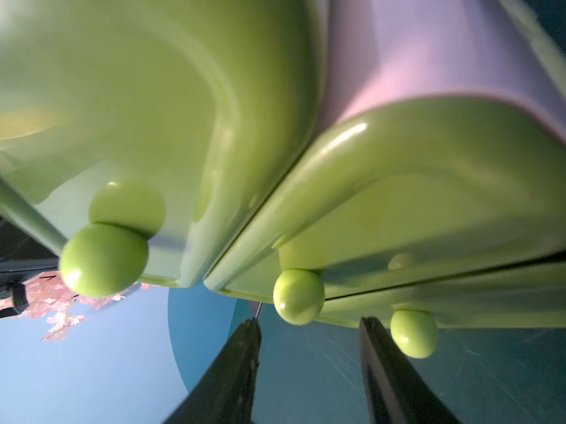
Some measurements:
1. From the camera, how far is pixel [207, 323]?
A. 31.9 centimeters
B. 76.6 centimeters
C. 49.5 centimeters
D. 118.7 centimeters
B. 76.6 centimeters
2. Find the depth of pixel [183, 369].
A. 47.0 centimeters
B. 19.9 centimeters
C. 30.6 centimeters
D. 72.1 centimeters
D. 72.1 centimeters
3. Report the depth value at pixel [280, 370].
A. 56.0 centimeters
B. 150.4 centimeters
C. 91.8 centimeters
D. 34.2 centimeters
D. 34.2 centimeters
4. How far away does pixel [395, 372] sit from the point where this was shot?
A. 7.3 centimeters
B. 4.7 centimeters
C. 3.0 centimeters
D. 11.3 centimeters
A. 7.3 centimeters
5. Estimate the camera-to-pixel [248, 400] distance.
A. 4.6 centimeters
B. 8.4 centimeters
B. 8.4 centimeters
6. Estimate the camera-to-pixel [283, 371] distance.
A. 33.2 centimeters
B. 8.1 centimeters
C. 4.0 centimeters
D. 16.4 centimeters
A. 33.2 centimeters
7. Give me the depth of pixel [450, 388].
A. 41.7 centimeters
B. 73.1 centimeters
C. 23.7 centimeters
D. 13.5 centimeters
D. 13.5 centimeters
